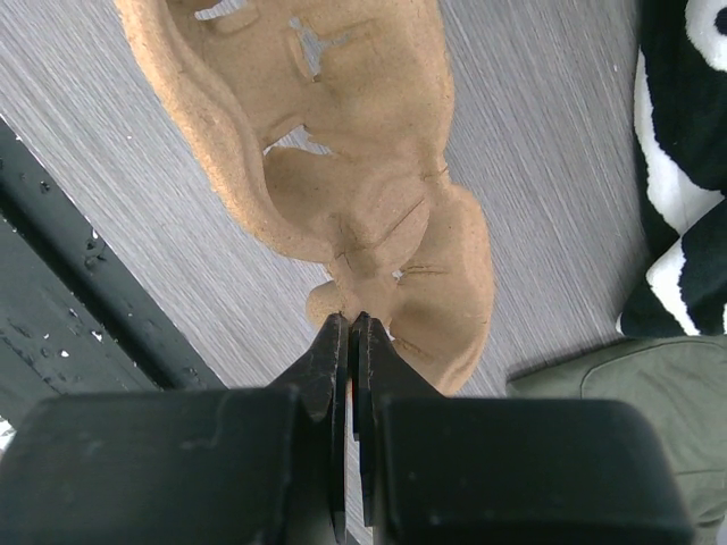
(1) camera to pixel (709,99) distance pls
(Unit: cm)
Solution: 25.8cm.
(2) Please tell me the depth of pixel (101,348) as seen from the camera. (Unit: cm)
Solution: 32.8cm.
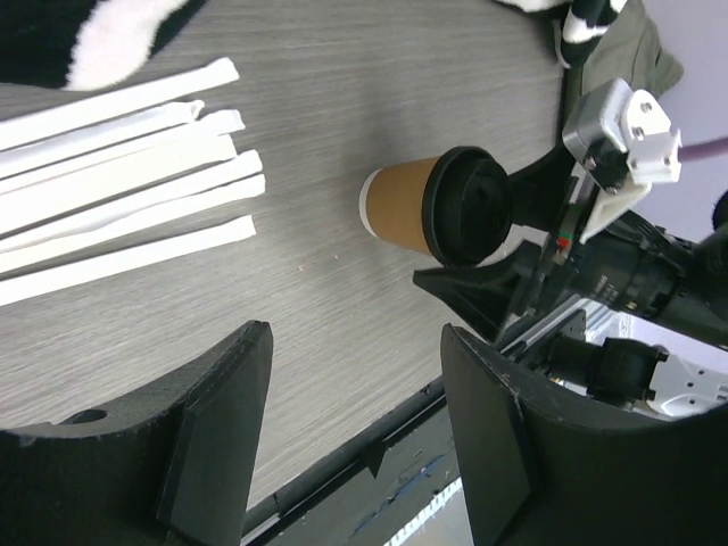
(3) camera to pixel (63,411) distance pls
(Unit: cm)
Solution: 25.6cm.
(4) Please tell me the depth of pixel (160,38) as seen from the camera. (Unit: cm)
Solution: 24.1cm.
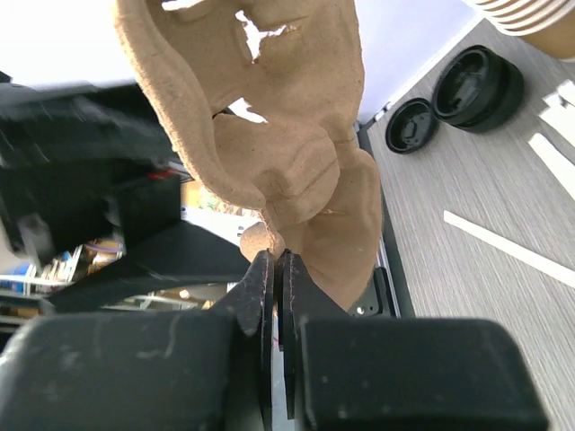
(5) camera to pixel (131,56) distance pls
(Unit: cm)
Solution: 9.0cm.
(6) Please tell me the depth of pixel (514,147) as seen from the camera. (Unit: cm)
Solution: 40.6cm.
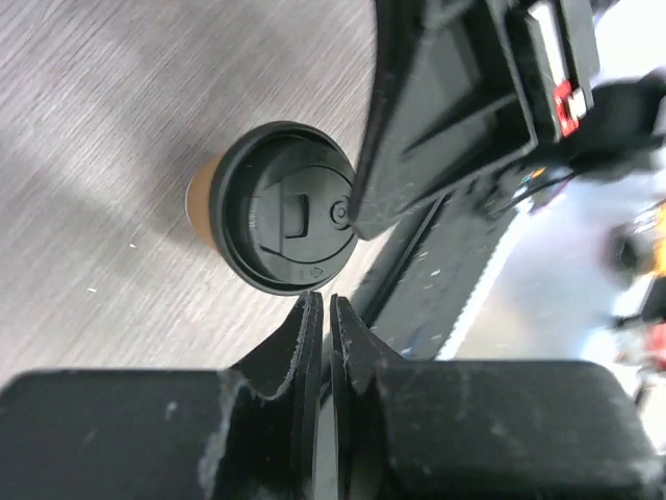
(7) camera to pixel (258,47) distance pls
(Unit: cm)
Solution: 28.5cm.
(8) Please tell me the depth of pixel (259,171) as seen from the camera. (Unit: cm)
Solution: 18.3cm.
